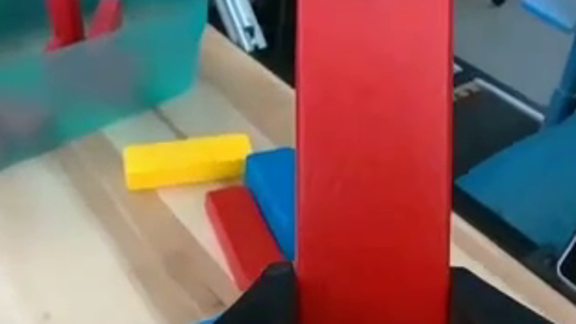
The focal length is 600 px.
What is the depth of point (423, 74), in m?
0.093
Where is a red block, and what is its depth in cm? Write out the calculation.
Position in the image: (373, 180)
Edge pixels: (297, 190), (450, 190)
Apparent size = 450 − 297 = 153 px
Physical size ≈ 2.4 cm
Depth = focal length × physical size ÷ apparent size = 600 × 2.4 ÷ 153 = 9.4 cm
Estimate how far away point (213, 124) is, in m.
0.404
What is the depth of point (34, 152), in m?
0.356
